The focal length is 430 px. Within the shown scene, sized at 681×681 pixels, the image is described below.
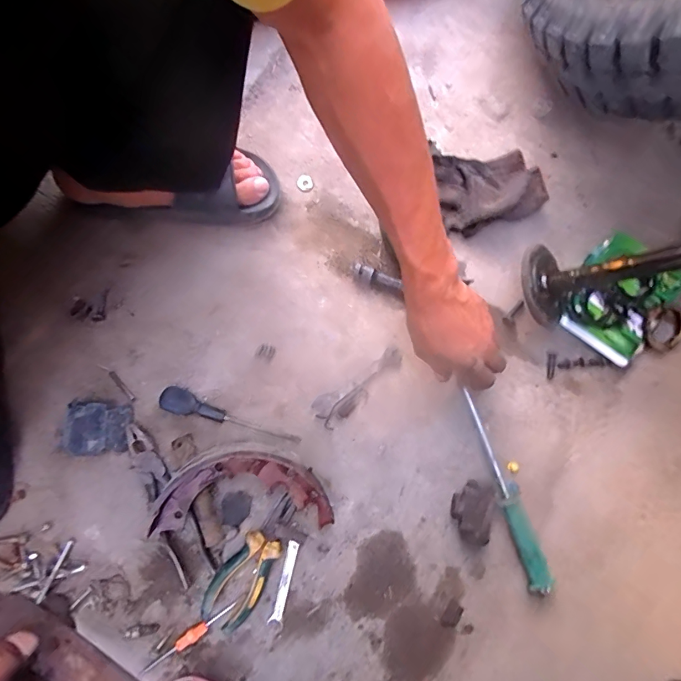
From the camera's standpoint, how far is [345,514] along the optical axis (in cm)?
51.1

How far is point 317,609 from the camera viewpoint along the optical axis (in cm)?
49.6

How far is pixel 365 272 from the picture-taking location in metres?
0.559

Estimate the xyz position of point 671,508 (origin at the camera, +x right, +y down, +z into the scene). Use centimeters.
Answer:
(39.5, 20.0, 51.0)

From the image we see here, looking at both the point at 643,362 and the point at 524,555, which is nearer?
the point at 524,555

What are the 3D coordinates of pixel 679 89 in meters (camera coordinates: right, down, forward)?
(0.327, -0.242, 0.412)

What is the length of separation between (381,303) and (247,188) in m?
0.228

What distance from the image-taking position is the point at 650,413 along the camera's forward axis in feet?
1.743

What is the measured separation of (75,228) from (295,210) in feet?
0.946

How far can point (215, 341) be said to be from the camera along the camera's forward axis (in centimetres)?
54.7

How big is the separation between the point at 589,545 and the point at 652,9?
557 mm

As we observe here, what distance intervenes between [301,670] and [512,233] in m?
0.595

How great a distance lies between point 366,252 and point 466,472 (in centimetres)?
30.8

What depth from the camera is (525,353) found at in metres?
0.551

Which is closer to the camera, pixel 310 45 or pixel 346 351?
pixel 310 45

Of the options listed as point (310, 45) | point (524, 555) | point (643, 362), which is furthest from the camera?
point (643, 362)

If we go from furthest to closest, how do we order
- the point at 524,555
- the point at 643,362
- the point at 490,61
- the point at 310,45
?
1. the point at 490,61
2. the point at 643,362
3. the point at 524,555
4. the point at 310,45

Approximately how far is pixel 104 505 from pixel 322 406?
0.287m

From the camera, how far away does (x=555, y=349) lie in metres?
0.546

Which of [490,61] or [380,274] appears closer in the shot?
[380,274]

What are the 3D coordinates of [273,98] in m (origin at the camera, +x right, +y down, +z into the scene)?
(-0.096, -0.345, 0.610)

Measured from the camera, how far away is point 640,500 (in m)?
0.511

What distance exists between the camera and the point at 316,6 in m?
0.287
